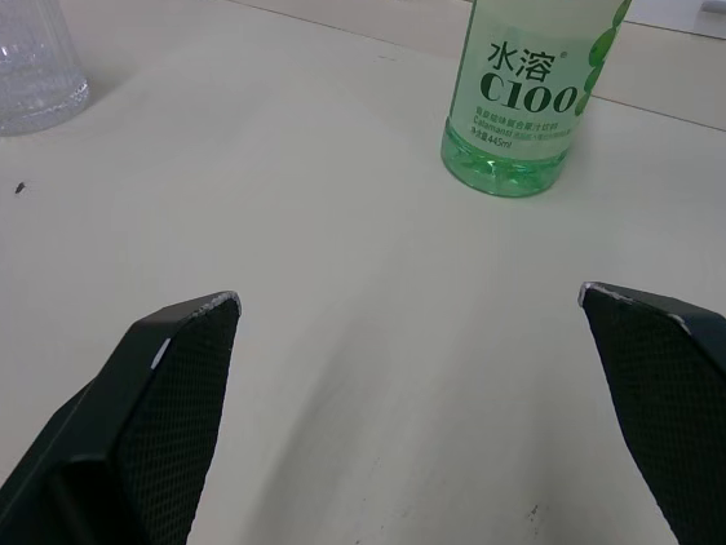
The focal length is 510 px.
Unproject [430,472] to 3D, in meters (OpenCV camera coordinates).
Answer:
(0.020, 0.060, 0.153)

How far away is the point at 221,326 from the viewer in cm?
9.0

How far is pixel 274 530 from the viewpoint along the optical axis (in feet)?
0.456

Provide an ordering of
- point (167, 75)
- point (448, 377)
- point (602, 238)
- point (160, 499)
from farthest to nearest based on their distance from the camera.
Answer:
point (167, 75)
point (602, 238)
point (448, 377)
point (160, 499)

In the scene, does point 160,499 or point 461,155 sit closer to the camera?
point 160,499

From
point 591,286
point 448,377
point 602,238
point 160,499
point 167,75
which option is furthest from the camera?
point 167,75

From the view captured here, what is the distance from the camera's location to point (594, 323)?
10.1 centimetres

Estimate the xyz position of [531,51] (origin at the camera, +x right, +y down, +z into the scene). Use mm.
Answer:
(66, -87, 198)

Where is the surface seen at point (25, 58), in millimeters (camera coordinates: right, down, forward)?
(-157, -99, 232)

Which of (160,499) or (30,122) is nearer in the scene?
(160,499)

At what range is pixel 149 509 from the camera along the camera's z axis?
0.063 meters

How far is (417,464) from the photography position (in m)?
0.154

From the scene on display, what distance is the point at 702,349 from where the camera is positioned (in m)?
0.068

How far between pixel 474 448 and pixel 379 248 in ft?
0.297

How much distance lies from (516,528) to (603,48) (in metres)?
0.173

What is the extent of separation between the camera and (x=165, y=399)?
2.69 inches

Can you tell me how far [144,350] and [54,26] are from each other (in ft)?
0.814

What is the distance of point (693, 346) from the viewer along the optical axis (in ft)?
0.228

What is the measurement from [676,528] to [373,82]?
0.920 ft

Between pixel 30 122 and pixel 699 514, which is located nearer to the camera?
pixel 699 514

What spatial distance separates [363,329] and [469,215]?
0.277ft

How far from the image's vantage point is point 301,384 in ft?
0.553

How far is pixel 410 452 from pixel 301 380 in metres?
0.042
